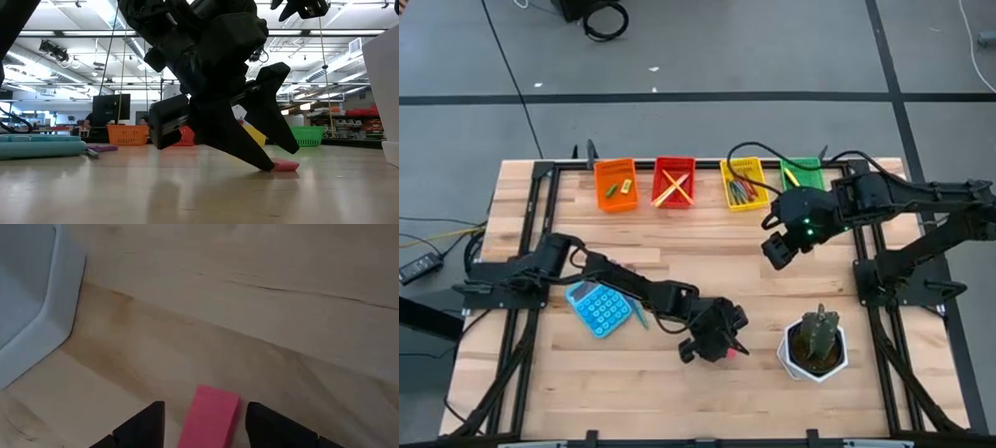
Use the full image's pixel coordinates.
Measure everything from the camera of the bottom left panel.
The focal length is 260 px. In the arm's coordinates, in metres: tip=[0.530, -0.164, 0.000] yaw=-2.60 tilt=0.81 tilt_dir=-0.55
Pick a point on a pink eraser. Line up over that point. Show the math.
Pink eraser: pixel (205, 442)
Where the gripper would land: (211, 416)
Gap right in the image ≈ -0.002 m
Gap up in the image ≈ -0.011 m
Image right, in the arm's axes = (cos(yaw), sin(yaw)) = (cos(-2.60), sin(-2.60)) = (-0.857, -0.516)
Image up, in the arm's axes = (-sin(yaw), cos(yaw)) = (0.516, -0.857)
Move = gap right × image right + gap up × image up = -0.002 × (-0.857, -0.516) + (-0.011) × (0.516, -0.857) = (-0.004, 0.010) m
New position = tip + move = (0.530, -0.164) + (-0.004, 0.010) = (0.526, -0.154) m
Length of the move = √((-0.004)² + 0.010²) = 0.011 m
Lined up already (within 0.02 m)? 0.011 < 0.02, so yes
